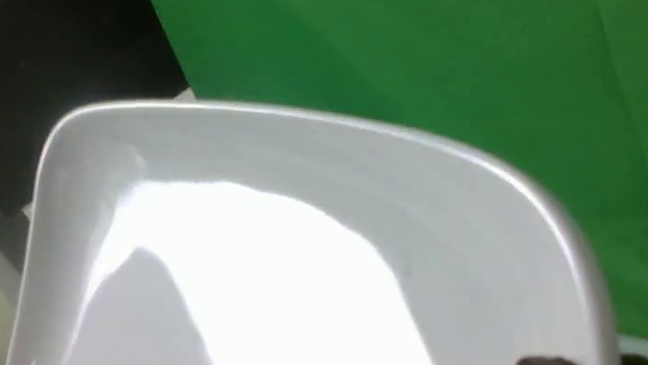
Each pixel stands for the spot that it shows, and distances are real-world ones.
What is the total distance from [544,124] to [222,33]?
0.760ft

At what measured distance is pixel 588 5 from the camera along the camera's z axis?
32.3cm

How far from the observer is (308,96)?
493 mm

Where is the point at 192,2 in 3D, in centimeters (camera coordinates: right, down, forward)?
(-8.4, -11.5, 52.7)

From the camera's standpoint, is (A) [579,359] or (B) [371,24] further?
(B) [371,24]

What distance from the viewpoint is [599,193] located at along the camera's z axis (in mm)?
369

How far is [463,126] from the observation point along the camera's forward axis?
0.409 m

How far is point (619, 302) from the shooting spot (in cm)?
39.8

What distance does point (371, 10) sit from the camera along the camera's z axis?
1.352ft

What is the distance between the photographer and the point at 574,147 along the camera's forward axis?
1.197ft

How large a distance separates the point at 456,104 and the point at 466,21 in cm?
4.7

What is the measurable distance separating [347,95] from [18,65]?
31.3cm

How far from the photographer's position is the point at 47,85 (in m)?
0.654

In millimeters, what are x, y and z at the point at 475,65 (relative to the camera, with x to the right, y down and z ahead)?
(69, -53, 383)

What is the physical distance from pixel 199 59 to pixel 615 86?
30.6cm

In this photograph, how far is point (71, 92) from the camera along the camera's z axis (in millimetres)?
664

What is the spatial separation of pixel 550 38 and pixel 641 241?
0.099 metres

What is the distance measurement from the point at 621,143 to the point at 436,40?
0.317ft

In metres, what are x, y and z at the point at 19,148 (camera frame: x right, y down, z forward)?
(-0.244, -0.027, 0.651)
